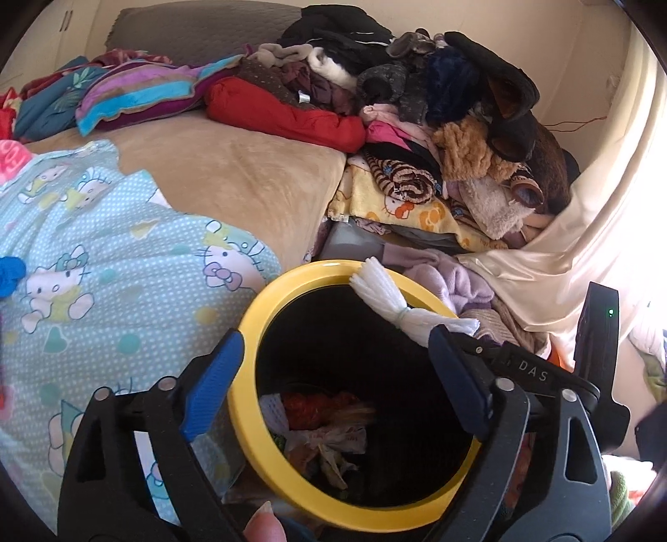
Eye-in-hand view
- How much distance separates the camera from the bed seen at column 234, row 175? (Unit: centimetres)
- About 40 centimetres.
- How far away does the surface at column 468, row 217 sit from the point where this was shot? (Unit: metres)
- About 0.76 metres.
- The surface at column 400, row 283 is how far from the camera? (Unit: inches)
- About 12 inches.
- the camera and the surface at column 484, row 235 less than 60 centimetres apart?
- Nope.
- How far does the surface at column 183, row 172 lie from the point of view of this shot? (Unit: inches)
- About 14 inches.
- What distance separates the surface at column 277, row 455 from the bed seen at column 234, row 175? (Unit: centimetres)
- About 41 centimetres.
